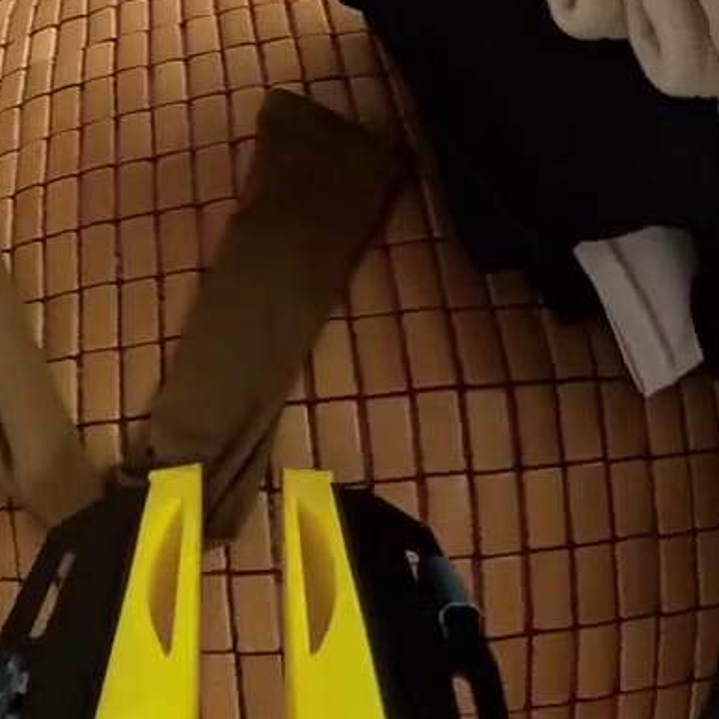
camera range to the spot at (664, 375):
22 centimeters
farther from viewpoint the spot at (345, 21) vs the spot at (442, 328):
The spot at (345, 21)
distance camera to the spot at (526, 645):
21 centimeters
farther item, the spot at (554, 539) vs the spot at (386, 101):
The spot at (386, 101)
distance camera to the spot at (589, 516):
23 centimeters
